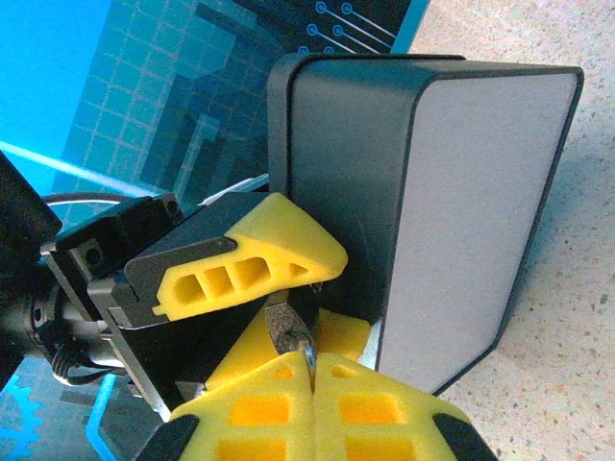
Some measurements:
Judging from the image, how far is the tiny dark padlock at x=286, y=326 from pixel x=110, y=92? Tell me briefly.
22.5 inches
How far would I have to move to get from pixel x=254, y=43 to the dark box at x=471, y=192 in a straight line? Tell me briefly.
Roughly 21.4 inches.
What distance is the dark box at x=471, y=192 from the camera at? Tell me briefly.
Estimated at 5.9 inches.
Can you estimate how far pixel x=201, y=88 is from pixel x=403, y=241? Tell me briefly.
roughly 21.5 inches
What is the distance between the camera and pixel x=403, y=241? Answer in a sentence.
The depth is 5.1 inches.
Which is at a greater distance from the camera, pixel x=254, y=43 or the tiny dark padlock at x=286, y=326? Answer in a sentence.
Pixel x=254, y=43 lies farther out.
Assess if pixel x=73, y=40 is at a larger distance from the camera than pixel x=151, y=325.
Yes.
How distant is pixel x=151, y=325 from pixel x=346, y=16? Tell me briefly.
About 24.9 inches, straight-line.
